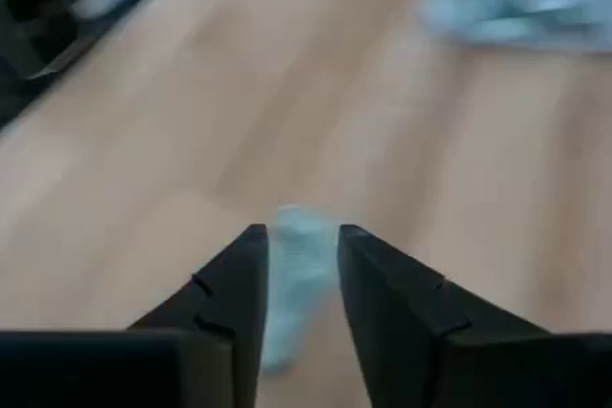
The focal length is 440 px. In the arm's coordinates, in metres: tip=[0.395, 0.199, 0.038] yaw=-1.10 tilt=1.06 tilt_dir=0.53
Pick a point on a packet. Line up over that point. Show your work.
Packet: pixel (295, 259)
Going straight down, the gripper lands at: (305, 309)
Error right in the image ≈ -0.002 m
Error up in the image ≈ 0.018 m
Image right, in the arm's axes = (cos(yaw), sin(yaw)) = (cos(-1.10), sin(-1.10)) = (0.454, -0.891)
Image up, in the arm's axes = (-sin(yaw), cos(yaw)) = (0.891, 0.454)
Move = error right × image right + error up × image up = -0.002 × (0.454, -0.891) + 0.018 × (0.891, 0.454) = (0.015, 0.010) m
Target = tip + move = (0.395, 0.199) + (0.015, 0.010) = (0.410, 0.209) m
Distance to move = √(0.015² + 0.010²) = 0.018 m
Lined up before the move (within 0.02 m)? 0.018 < 0.02, so yes
